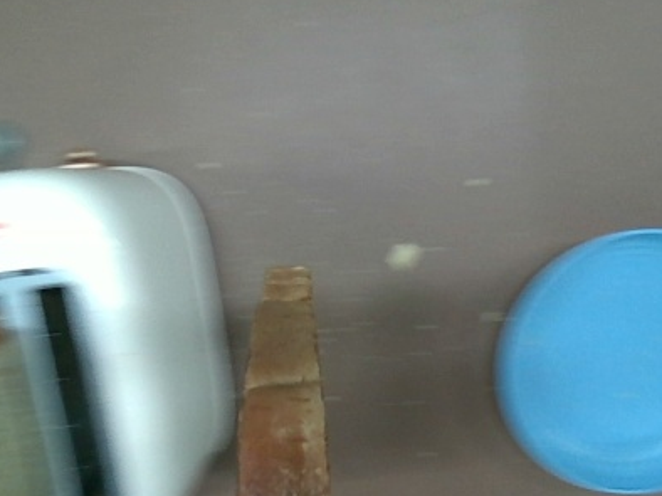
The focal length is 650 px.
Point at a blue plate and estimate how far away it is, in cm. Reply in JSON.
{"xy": [644, 352], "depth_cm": 48.6}
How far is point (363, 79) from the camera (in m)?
0.464
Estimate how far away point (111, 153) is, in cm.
48.1
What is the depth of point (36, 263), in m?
0.335
